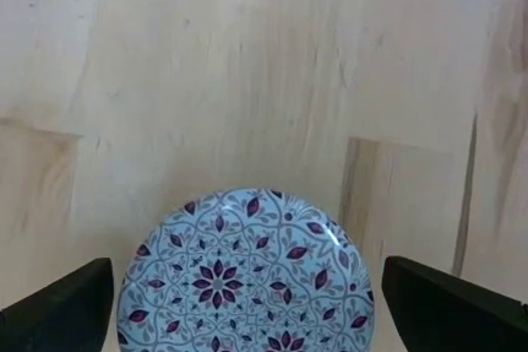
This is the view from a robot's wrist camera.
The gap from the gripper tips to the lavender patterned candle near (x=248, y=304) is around 2.0 centimetres.
